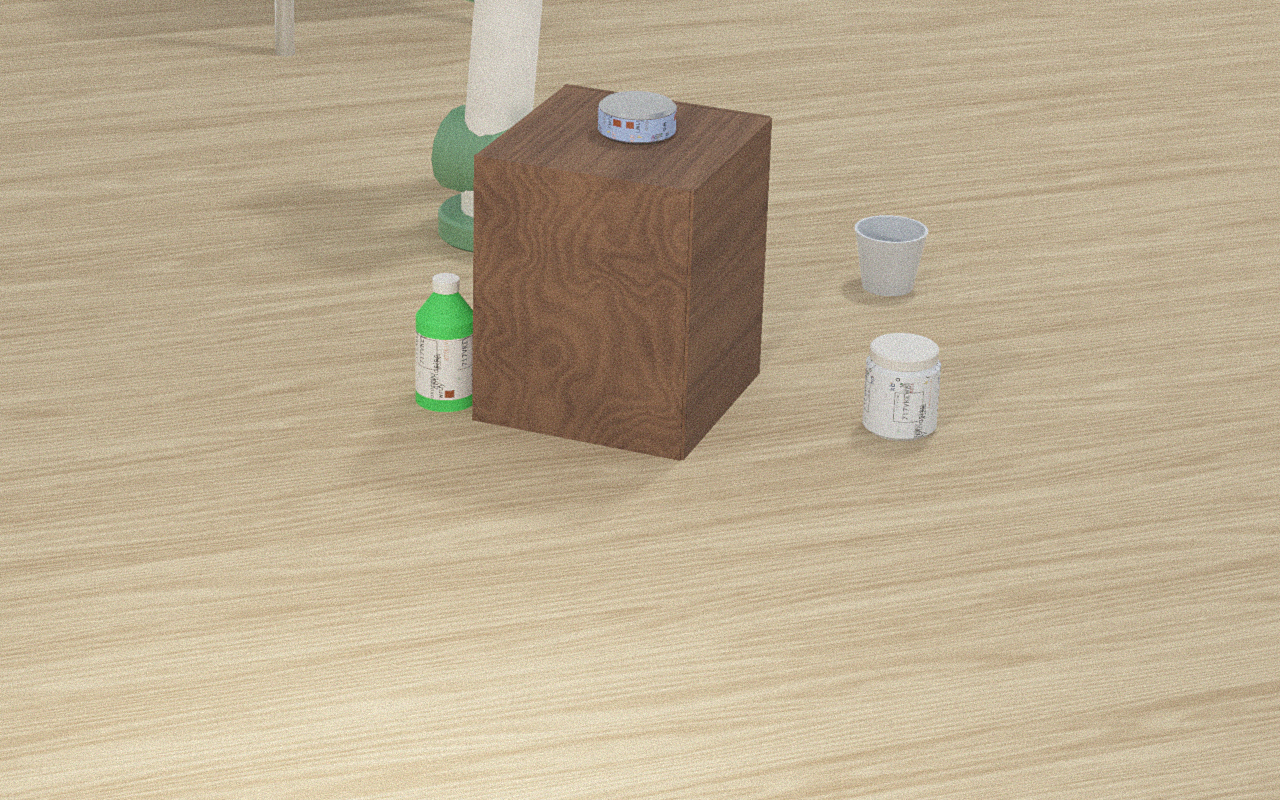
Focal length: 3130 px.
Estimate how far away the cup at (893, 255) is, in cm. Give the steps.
Physical size: about 7.7 cm
Edge pixels: (858, 255), (921, 255)
Size in the image = 921 - 858 = 63 px
Depth = focal length * physical size / size in the image = 3130 * 7.7 / 63 = 382.6 cm
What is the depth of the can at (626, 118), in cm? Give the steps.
Physical size: about 8.3 cm
Edge pixels: (598, 118), (675, 118)
Size in the image = 675 - 598 = 77 px
Depth = focal length * physical size / size in the image = 3130 * 8.3 / 77 = 337.4 cm
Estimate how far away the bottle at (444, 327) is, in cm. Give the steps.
Physical size: about 15.7 cm
Edge pixels: (444, 273), (444, 411)
Size in the image = 411 - 273 = 138 px
Depth = focal length * physical size / size in the image = 3130 * 15.7 / 138 = 356.1 cm
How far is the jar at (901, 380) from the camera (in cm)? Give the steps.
Physical size: about 12.0 cm
Edge pixels: (898, 440), (905, 333)
Size in the image = sqrt((905 - 898)^2 + (440 - 333)^2) = 107 px
Depth = focal length * physical size / size in the image = 3130 * 12.0 / 107 = 351.0 cm
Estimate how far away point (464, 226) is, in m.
3.913
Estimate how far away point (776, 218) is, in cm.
405.8
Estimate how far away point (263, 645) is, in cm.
300.9
